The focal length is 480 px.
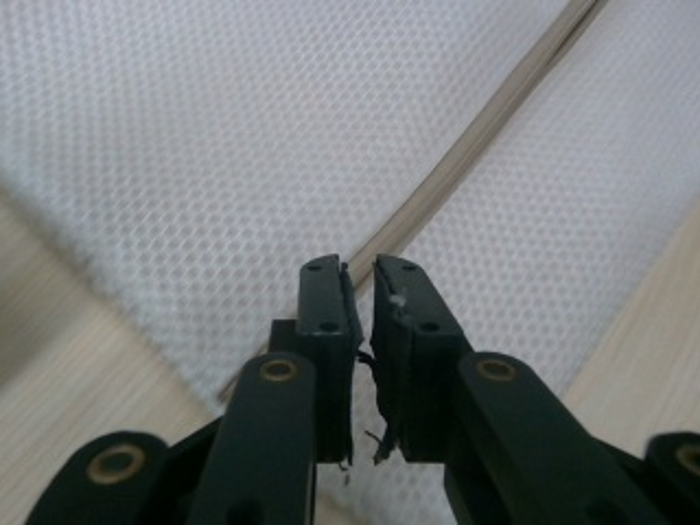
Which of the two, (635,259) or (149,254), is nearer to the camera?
(149,254)

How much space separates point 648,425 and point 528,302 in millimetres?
51

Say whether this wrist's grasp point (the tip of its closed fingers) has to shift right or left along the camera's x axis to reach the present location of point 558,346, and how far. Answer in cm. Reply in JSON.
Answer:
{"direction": "right", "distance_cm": 6.4}

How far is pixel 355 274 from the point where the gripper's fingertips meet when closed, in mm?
28

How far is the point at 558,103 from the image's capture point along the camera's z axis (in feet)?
0.605

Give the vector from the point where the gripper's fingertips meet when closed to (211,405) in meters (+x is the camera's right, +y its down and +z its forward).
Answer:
(-0.040, 0.032, 0.014)

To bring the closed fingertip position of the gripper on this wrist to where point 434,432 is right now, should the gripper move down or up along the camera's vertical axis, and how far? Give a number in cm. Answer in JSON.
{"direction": "down", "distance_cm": 2.0}

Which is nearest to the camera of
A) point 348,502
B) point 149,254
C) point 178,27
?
point 348,502

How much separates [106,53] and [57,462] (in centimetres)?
12.9

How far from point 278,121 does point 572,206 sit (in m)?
0.107

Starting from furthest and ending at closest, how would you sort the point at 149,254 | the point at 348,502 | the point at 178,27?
the point at 178,27 > the point at 149,254 > the point at 348,502

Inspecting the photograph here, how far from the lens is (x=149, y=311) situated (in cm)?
13.2

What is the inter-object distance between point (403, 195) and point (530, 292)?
5.2cm

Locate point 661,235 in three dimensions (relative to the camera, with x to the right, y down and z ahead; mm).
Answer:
(110, -10, 175)

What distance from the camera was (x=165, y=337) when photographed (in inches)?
5.15

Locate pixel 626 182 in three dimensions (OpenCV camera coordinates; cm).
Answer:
(10.1, -2.9, 18.0)

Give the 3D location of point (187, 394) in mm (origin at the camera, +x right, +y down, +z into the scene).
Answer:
(-45, 36, 127)

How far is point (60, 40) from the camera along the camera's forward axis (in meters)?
0.154

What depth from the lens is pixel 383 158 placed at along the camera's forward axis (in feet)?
0.530

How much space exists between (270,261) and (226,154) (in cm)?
4.0

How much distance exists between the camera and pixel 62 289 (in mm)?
130

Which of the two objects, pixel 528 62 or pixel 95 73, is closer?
pixel 95 73

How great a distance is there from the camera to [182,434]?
124 millimetres

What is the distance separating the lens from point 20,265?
12.9 centimetres

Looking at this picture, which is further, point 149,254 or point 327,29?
point 327,29

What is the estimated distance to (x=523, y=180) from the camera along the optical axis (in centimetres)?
17.1

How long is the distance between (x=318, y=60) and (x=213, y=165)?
0.055m
